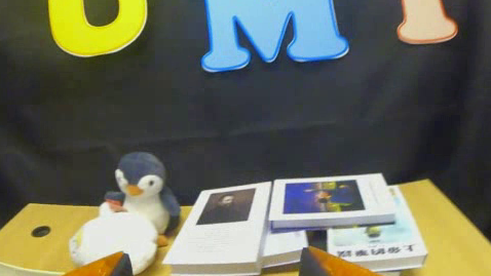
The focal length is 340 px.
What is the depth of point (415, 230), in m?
0.475
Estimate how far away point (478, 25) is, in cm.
60.7
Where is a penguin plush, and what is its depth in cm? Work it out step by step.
Position in the image: (147, 198)
Opposite edges: (115, 179), (178, 202)
Size in pixels = sqrt((178 - 115)^2 + (202 - 179)^2) = 67 px
Actual size ≈ 14.0 cm
Distance from the camera = focal length * actual size / size in pixels = 340 * 14.0 / 67 = 71.0 cm
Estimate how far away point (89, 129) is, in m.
0.900
